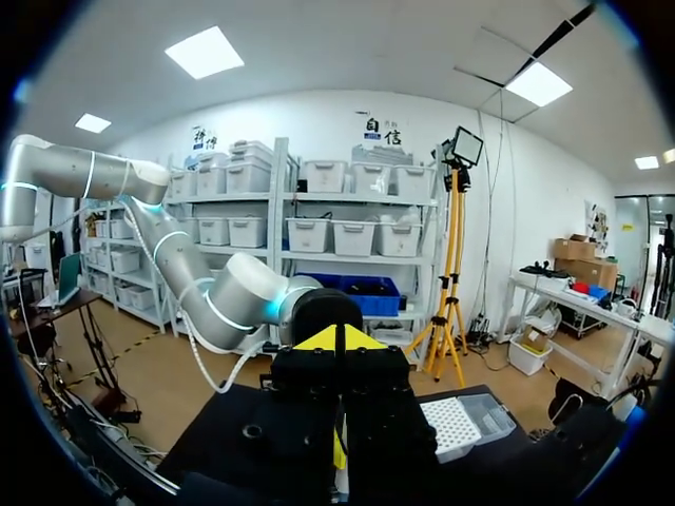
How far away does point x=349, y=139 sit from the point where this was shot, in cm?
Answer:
198.2 centimetres
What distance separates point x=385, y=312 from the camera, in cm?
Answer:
148.5 centimetres
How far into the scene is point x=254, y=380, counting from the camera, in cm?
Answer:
134.6 centimetres
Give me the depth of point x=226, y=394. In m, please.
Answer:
0.384 metres
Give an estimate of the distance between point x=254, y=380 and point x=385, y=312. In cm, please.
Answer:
110.0 centimetres
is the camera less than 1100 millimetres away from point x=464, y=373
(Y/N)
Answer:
N
